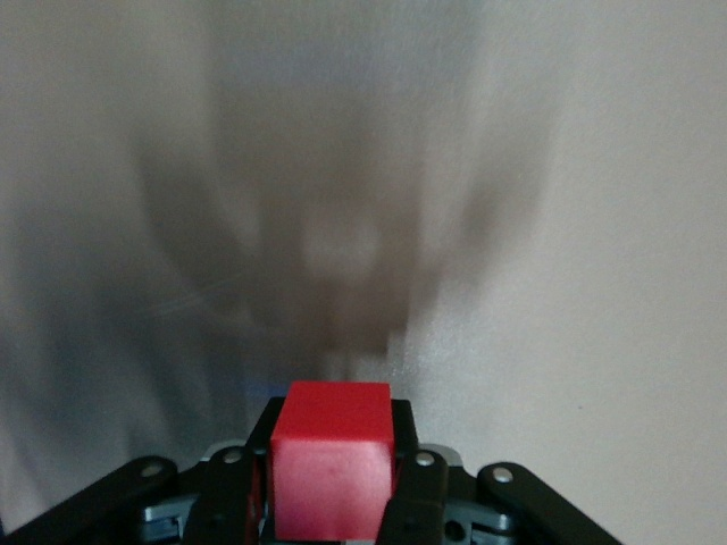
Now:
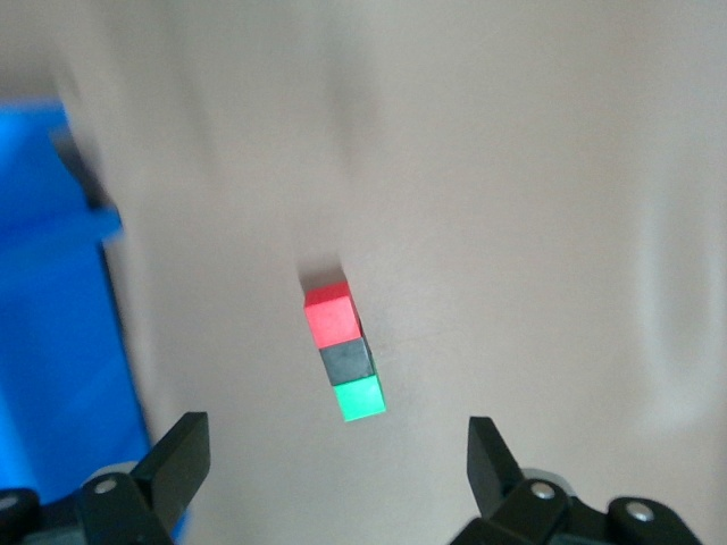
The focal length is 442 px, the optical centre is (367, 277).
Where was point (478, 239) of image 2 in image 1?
[598, 416]
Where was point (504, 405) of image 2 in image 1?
out of view
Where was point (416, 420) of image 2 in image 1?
out of view
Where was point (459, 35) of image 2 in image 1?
out of view
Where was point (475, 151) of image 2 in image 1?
[659, 273]
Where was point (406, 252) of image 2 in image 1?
[459, 403]
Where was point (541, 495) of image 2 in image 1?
on the gripper
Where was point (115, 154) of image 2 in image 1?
out of view
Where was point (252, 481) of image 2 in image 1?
out of view
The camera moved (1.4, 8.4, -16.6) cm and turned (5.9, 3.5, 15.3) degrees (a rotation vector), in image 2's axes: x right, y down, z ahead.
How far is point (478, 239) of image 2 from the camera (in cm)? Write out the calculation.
In image 1: (598, 416)
Lens distortion: small
With the camera's turn undone = (598, 416) rotated by (-5.9, -3.5, -15.3) degrees = (605, 398)
Disparity in y = 398 - 239 = 159 px
Pixels from centre = 398 - 277 = 121 px
Depth = (focal length · move down - pixels from centre · move ahead) / disparity = (442 · 8.4 - 121 · (-16.6)) / 159 = (3712.8 - (-2008.6)) / 159 = 5721.4 / 159 = 36.0 cm
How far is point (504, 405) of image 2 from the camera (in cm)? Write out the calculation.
In image 1: out of view, so can't triangulate
Depth by eye ≈ 39.9 cm
